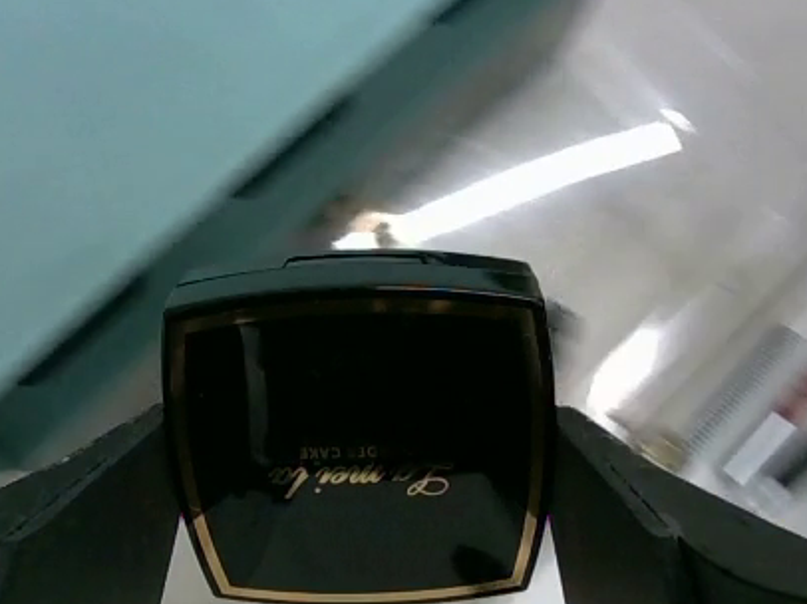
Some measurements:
object width the dark compact at (360, 396): 6.4cm
camera-nearest of the teal drawer box at (66, 80) and the dark compact at (360, 396): the dark compact
est. distance the dark compact at (360, 396) to the teal drawer box at (66, 80): 16.3cm
